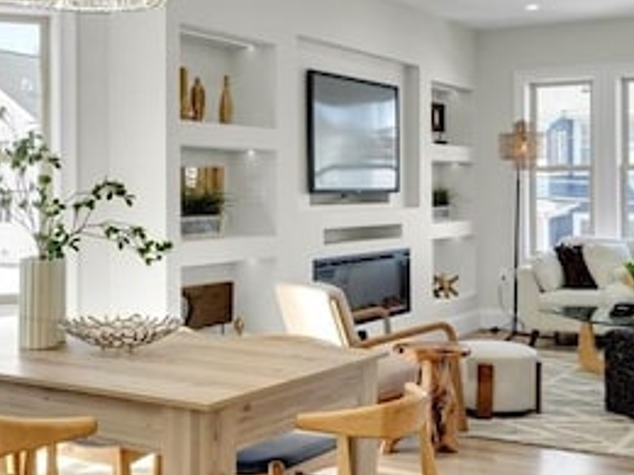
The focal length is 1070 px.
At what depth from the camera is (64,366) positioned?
9.44ft

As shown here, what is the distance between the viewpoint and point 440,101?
974 centimetres

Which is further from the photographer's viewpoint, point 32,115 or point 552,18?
point 552,18

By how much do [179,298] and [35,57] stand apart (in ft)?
5.10

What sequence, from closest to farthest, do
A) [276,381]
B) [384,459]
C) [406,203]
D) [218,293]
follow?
1. [276,381]
2. [384,459]
3. [218,293]
4. [406,203]

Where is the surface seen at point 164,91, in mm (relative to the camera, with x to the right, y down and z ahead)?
(-815, -781, 5615)

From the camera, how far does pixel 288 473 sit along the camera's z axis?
3397 mm

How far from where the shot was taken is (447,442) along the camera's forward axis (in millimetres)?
5327

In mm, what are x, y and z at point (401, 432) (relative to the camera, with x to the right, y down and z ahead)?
(198, 465, 2601)

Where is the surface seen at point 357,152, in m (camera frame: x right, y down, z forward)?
(0.29, -0.63, 7.79)

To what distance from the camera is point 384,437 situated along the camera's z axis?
102 inches

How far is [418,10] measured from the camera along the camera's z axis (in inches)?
343

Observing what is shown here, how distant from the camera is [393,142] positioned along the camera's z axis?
27.8 feet

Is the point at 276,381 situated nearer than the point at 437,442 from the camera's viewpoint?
Yes

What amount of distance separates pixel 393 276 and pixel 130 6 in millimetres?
4821

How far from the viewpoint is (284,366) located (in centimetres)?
296

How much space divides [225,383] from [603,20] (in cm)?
754

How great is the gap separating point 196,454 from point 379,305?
568cm

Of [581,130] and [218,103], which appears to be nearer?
[218,103]

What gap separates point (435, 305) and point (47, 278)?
6.21 m

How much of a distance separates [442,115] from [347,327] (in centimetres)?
502

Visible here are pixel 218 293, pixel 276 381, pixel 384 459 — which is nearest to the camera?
pixel 276 381

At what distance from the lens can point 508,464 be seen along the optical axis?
5.15 metres
